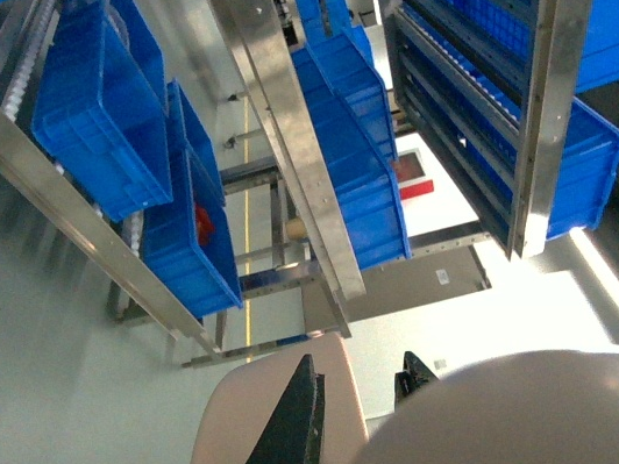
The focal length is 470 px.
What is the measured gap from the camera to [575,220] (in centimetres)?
136.7

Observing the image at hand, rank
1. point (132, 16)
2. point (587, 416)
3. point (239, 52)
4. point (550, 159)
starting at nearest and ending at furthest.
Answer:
point (587, 416)
point (239, 52)
point (550, 159)
point (132, 16)

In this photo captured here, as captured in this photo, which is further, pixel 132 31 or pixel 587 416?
pixel 132 31

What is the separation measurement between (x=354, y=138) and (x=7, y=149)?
2.638 ft

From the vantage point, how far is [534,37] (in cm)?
88.7

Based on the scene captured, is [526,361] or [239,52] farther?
[239,52]

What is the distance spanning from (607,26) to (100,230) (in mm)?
1185

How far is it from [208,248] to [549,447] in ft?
5.347

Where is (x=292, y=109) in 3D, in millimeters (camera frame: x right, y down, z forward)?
(-34, -240, 930)

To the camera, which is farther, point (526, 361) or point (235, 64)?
point (235, 64)

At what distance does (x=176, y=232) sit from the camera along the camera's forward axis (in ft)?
4.269

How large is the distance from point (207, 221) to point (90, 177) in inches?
25.30

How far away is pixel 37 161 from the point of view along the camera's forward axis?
0.976m

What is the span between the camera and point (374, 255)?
1.330m

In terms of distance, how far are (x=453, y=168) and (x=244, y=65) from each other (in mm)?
1058

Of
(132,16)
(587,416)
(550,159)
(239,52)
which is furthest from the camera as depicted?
(132,16)

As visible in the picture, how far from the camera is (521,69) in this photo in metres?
1.179

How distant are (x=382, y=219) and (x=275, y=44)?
557mm

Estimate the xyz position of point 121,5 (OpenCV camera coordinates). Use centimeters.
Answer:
(-60.3, -72.8, 152.5)

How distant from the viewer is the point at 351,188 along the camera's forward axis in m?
1.152

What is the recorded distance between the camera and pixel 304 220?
1115 mm

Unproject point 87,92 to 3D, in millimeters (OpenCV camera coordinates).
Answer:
(-456, -287, 970)

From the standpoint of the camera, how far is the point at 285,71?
0.868 metres
